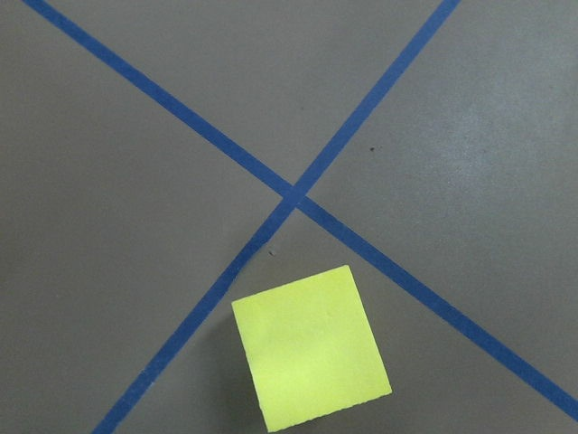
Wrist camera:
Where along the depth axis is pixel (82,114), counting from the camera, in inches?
11.2 in
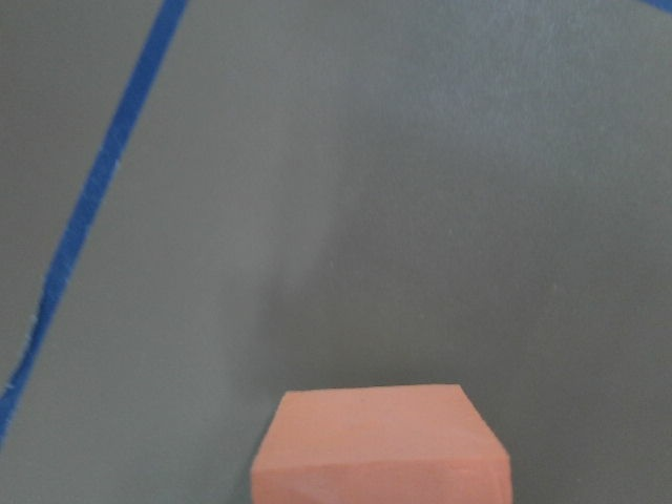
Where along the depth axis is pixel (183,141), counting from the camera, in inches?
7.8 in
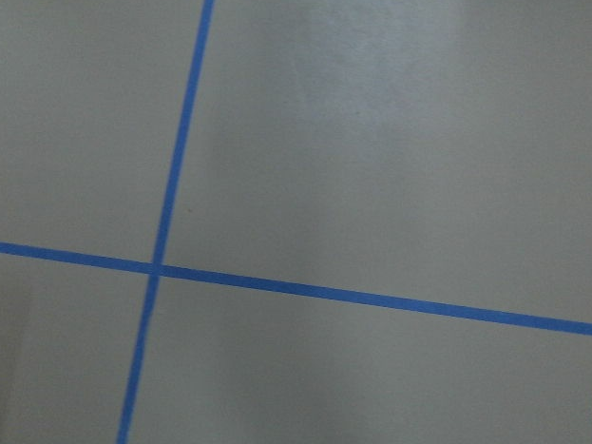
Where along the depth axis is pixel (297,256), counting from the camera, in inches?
15.2 in
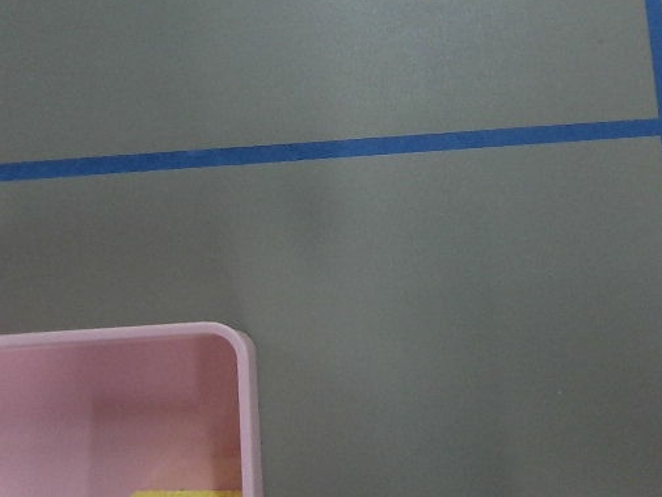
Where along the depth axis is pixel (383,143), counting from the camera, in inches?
13.3 in
